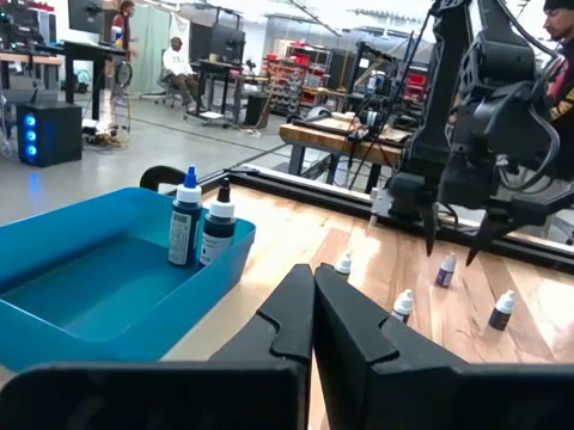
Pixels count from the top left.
Operator: Would shoving the blue bin at (56, 288) rightward bring it closer to the middle of the picture?
Robot: yes
Operator: To drop the blue bin at (56, 288) out of the shot soonest, which way should the camera pan, right or left?
Robot: right
